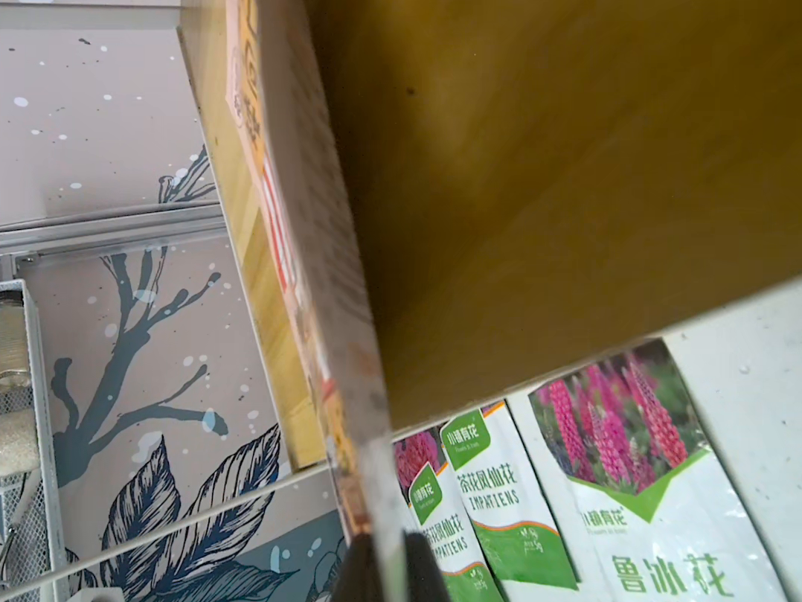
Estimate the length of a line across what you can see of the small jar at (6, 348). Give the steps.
Real span ≈ 11.5 cm
Edges: (3, 290), (9, 391)
Span in pixels = √((9 - 3)² + (391 - 290)²) = 101 px
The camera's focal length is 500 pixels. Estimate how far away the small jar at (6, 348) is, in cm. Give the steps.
Distance from the camera = focal length · real span / span in pixels = 500 · 11.5 / 101 = 56.9 cm
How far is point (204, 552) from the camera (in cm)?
63.9
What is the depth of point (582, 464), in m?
0.270
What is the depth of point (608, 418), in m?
0.253
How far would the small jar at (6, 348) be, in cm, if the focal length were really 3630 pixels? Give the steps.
Distance from the camera = focal length · real span / span in pixels = 3630 · 11.5 / 101 = 413.3 cm
